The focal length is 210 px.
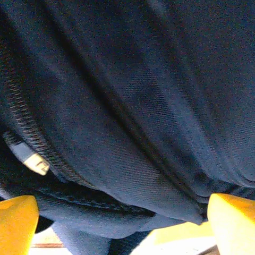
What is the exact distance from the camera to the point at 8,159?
116 mm

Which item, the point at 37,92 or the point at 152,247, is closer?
the point at 37,92

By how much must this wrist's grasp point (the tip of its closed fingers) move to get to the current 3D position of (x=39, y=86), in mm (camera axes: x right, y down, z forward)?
(-40, -54, 4)

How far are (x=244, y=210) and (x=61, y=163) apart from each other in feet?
0.28

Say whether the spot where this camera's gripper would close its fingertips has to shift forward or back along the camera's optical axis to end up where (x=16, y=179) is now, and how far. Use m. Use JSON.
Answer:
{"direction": "forward", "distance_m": 0.020}

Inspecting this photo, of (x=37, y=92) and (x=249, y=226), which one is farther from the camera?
(x=37, y=92)

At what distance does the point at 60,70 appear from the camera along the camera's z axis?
0.316 ft

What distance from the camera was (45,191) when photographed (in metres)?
0.12

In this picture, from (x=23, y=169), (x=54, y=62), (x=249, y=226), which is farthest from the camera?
(x=23, y=169)

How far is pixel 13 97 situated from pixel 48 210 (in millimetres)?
70

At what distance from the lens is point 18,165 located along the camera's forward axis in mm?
118

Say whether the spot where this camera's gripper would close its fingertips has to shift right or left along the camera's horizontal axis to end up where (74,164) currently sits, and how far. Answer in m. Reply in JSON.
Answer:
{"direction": "left", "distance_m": 0.026}

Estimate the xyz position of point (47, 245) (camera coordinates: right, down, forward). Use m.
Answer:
(-0.108, 0.158, 0.270)

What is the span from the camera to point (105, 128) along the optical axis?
0.351ft

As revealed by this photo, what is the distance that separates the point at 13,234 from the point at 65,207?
0.174ft

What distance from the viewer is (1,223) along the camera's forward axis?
0.07 meters

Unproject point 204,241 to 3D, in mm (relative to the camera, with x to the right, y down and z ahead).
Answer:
(149, 220, 402)

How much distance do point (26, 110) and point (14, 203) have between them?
0.140 ft

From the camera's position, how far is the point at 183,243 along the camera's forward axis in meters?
0.38

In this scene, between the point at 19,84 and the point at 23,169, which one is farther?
the point at 23,169

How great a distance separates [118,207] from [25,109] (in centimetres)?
8.3

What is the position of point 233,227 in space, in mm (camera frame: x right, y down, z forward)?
(38, 36, 75)

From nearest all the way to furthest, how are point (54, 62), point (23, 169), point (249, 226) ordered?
point (249, 226) → point (54, 62) → point (23, 169)

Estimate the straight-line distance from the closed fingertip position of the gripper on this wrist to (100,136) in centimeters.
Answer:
3.5

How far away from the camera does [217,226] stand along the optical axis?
88mm

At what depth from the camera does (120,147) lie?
0.363 ft
